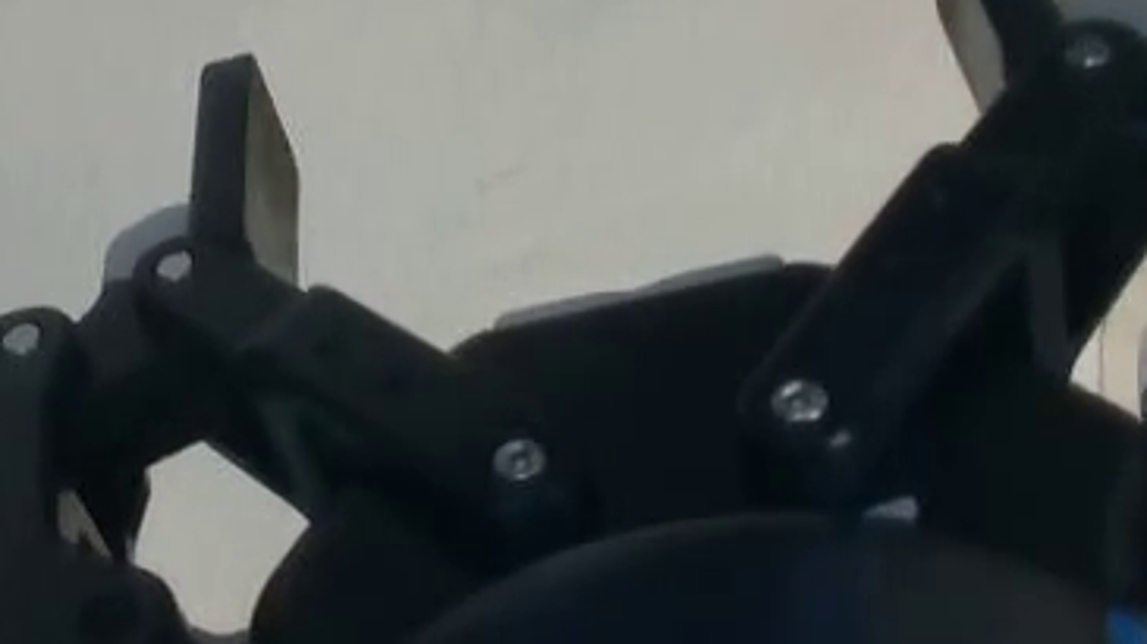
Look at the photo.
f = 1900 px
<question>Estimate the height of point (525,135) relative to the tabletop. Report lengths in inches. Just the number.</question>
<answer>0.0</answer>
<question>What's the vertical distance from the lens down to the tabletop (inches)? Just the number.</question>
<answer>19.9</answer>
